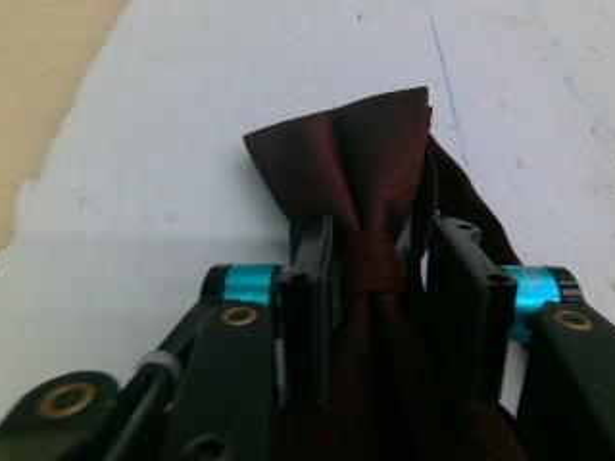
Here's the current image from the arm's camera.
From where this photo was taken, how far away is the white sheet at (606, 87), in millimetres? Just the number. 164
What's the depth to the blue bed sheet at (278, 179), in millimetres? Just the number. Not in the image
